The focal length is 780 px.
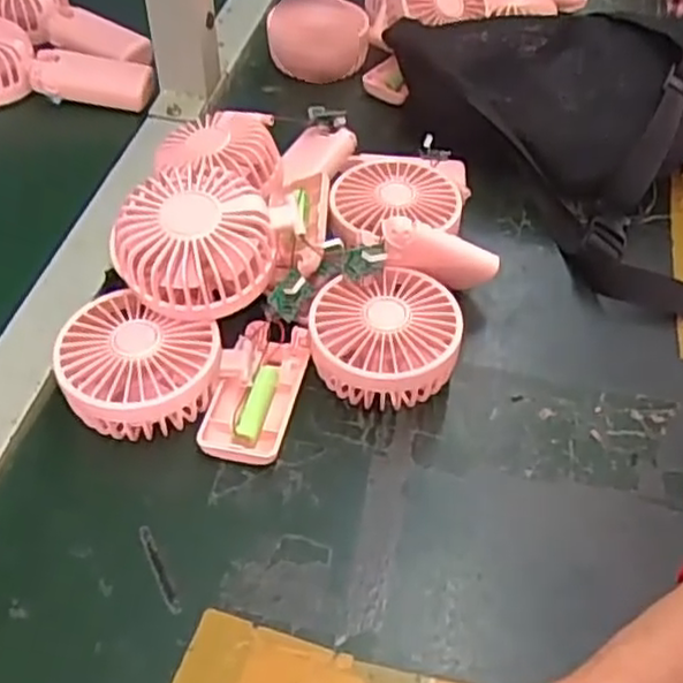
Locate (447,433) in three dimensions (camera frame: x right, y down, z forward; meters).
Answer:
(0.062, 0.053, 0.450)

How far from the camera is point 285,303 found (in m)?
0.470

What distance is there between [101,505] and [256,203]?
0.597 ft

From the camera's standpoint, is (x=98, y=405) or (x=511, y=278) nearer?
(x=98, y=405)

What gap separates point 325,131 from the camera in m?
0.605

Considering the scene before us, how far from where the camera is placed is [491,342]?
1.616ft

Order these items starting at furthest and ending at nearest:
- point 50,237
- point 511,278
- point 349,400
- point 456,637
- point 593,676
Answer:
point 50,237, point 511,278, point 349,400, point 456,637, point 593,676

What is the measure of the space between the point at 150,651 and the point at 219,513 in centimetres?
7.5

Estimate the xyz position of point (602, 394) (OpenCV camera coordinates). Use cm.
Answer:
(15.9, 3.2, 46.8)

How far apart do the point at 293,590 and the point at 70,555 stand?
0.112 meters

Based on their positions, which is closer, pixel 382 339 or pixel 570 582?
pixel 570 582

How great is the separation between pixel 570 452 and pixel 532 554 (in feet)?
0.221

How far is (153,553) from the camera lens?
40.1 cm

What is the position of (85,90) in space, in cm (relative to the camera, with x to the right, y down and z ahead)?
(-20.1, -19.8, 63.0)

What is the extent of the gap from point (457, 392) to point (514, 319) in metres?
0.077

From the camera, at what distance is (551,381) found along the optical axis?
1.546 ft

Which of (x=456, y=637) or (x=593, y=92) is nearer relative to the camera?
(x=456, y=637)

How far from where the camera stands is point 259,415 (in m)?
0.441

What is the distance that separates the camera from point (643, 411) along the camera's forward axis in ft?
1.507

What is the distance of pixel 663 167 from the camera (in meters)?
0.561

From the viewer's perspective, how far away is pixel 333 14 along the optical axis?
66.9cm

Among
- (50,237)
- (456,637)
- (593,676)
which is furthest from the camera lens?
(50,237)

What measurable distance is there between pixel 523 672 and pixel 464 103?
378 mm
